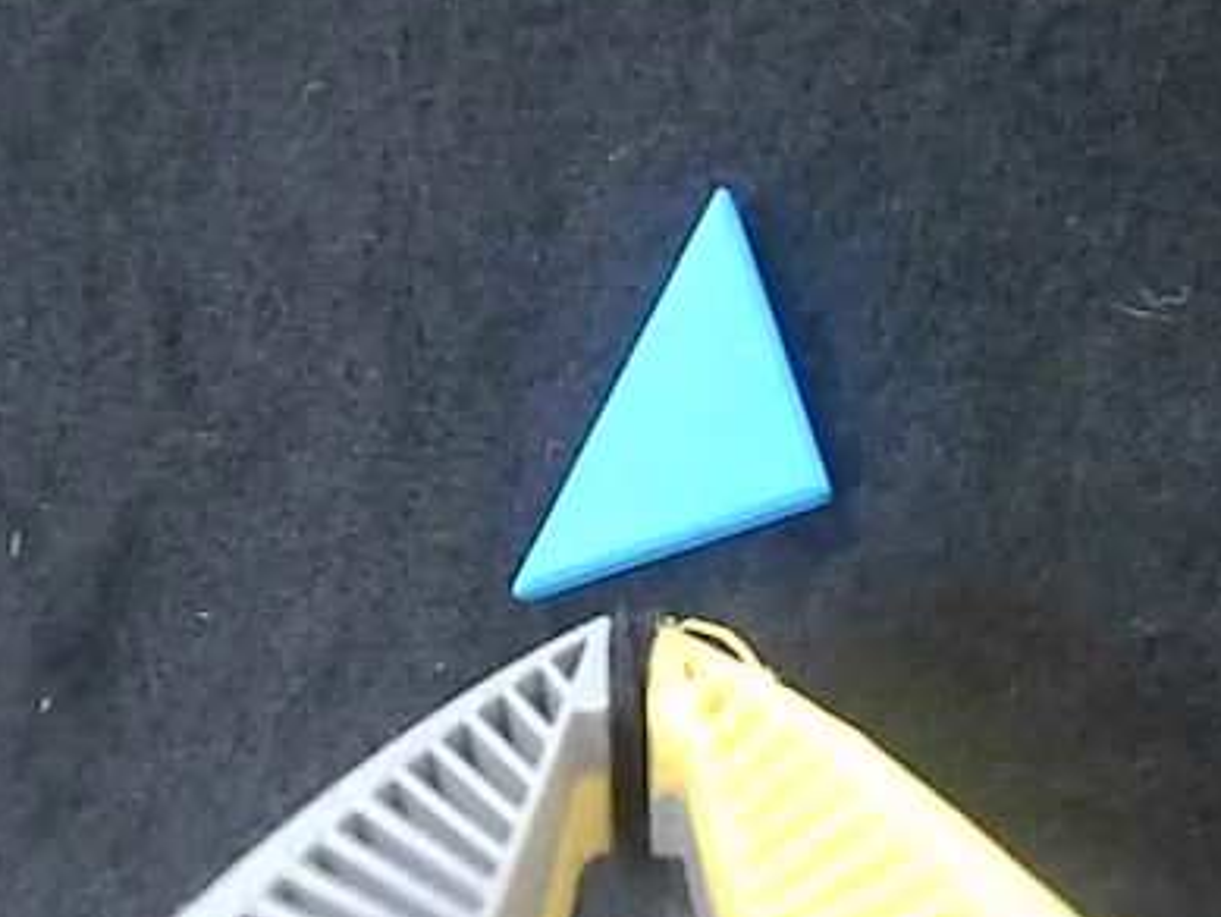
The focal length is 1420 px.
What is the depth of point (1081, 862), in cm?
13.5
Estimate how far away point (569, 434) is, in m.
0.152
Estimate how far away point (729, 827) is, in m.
0.105
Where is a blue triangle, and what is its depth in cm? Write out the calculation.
Pixel: (688, 403)
Opposite edges: (614, 390), (826, 500)
Span in the image = √((826 - 614)² + (500 - 390)²) = 239 px
True span ≈ 2.4 cm
Depth = focal length · true span / span in the image = 1420 · 2.4 / 239 = 14.3 cm
